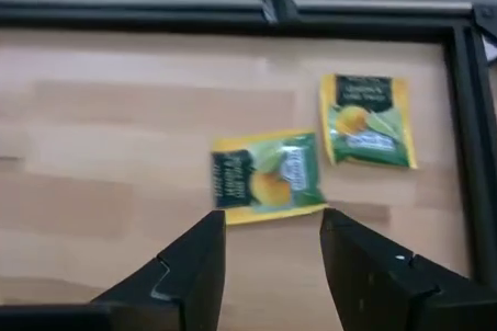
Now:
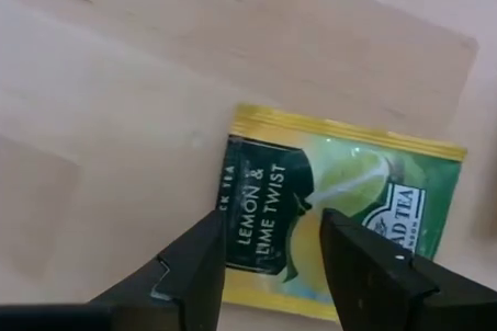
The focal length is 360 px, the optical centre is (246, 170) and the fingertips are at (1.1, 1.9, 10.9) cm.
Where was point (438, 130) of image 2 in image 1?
[288, 126]
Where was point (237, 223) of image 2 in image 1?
[224, 186]
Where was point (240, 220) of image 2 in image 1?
[226, 185]
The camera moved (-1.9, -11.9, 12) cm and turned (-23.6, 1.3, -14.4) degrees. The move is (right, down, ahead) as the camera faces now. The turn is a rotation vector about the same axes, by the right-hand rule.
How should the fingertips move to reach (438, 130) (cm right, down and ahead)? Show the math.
Same point in image 1: (288, 126)
Lens distortion: small
Corrected for the turn = (288, 126) rotated by (23.6, -1.3, 14.4) degrees = (317, -27)
Parallax in y = -27 - 130 = -157 px
Pixels from centre = -27 - 170 = -197 px
Depth = (focal length * move down - pixels from centre * move ahead) / parallax = (360 * (-11.9) - (-197) * 12) / (-157) = (-4284 - (-2364)) / (-157) = -1920 / (-157) = 12.2 cm
Right of the camera = (x - centre x) * depth / focal length = (438 - 246) * 12.2 / 360 = 6.5 cm
Down from the camera = (y - centre y) * depth / focal length = (130 - 170) * 12.2 / 360 = -1.4 cm
Offset = (right, down, depth) - fingertips = (6.5, -1.4, 12.2) - (1.1, 1.9, 10.9) = (5.4, -3.3, 1.3) cm
Would closing now pinch that exact spot? no
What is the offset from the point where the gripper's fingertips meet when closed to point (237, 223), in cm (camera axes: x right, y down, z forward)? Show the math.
Same point in image 1: (224, 186)
Lens distortion: small
Corrected for the turn = (224, 186) rotated by (23.6, -1.3, 14.4) degrees = (230, 25)
Parallax in y = 25 - 223 = -198 px
Pixels from centre = 25 - 170 = -145 px
Depth = (focal length * move down - pixels from centre * move ahead) / parallax = (360 * (-11.9) - (-145) * 12) / (-198) = (-4284 - (-1740)) / (-198) = -2544 / (-198) = 12.8 cm
Right of the camera = (x - centre x) * depth / focal length = (237 - 246) * 12.8 / 360 = -0.3 cm
Down from the camera = (y - centre y) * depth / focal length = (223 - 170) * 12.8 / 360 = 1.9 cm
Offset = (right, down, depth) - fingertips = (-0.3, 1.9, 12.8) - (1.1, 1.9, 10.9) = (-1.4, 0.0, 1.9) cm
Would closing now pinch that exact spot? no
